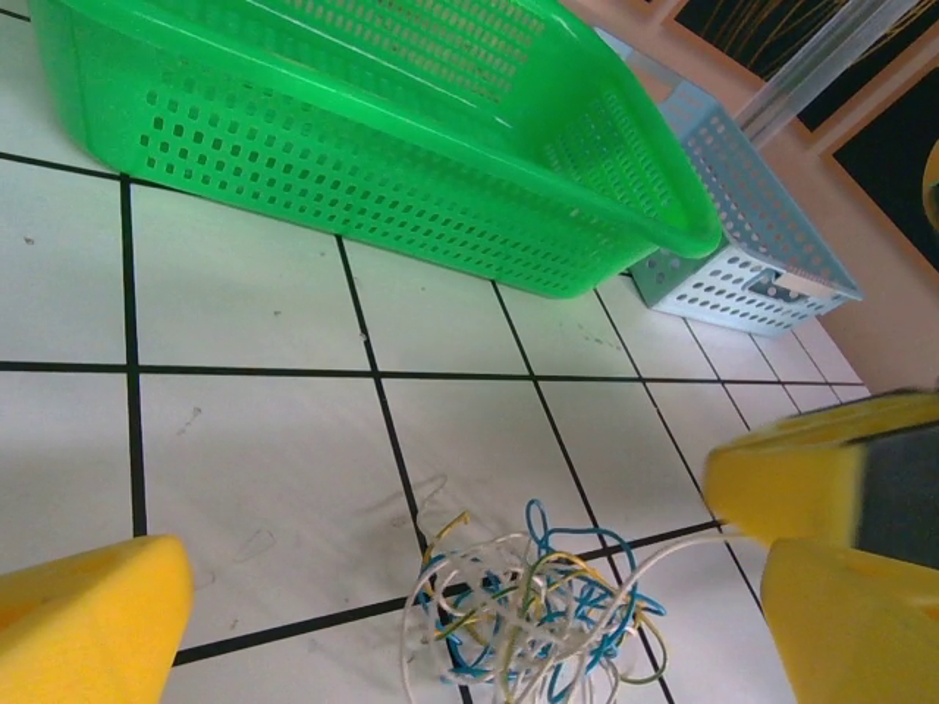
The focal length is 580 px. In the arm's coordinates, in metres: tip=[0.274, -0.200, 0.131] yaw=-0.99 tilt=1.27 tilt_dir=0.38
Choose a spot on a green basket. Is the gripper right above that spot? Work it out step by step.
Green basket: pixel (298, 94)
Spot straight below the gripper: below the image
Gap right in the image ~ -0.056 m
Gap up in the image ~ 0.163 m
Image right, in the arm's axes = (cos(yaw), sin(yaw)) = (cos(-0.99), sin(-0.99)) = (0.549, -0.836)
Image up, in the arm's axes = (-sin(yaw), cos(yaw)) = (0.836, 0.549)
Move = gap right * image right + gap up * image up = -0.056 * (0.549, -0.836) + 0.163 * (0.836, 0.549) = (0.106, 0.136) m
Goal = tip + move = (0.274, -0.200) + (0.106, 0.136) = (0.380, -0.064) m
Length of the move = sqrt(0.106**2 + 0.136**2) = 0.172 m
Lined up (within 0.02 m)? 0.172 >= 0.02, so no
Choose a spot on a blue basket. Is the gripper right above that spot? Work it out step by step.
Blue basket: pixel (773, 275)
Spot straight below the gripper: below the image
Gap right in the image ~ 0.283 m
Gap up in the image ~ 0.294 m
Image right, in the arm's axes = (cos(yaw), sin(yaw)) = (cos(-0.99), sin(-0.99)) = (0.549, -0.836)
Image up, in the arm's axes = (-sin(yaw), cos(yaw)) = (0.836, 0.549)
Move = gap right * image right + gap up * image up = 0.283 * (0.549, -0.836) + 0.294 * (0.836, 0.549) = (0.401, -0.075) m
Goal = tip + move = (0.274, -0.200) + (0.401, -0.075) = (0.675, -0.275) m
Length of the move = sqrt(0.401**2 + (-0.075)**2) = 0.408 m
Lined up (within 0.02 m)? 0.408 >= 0.02, so no
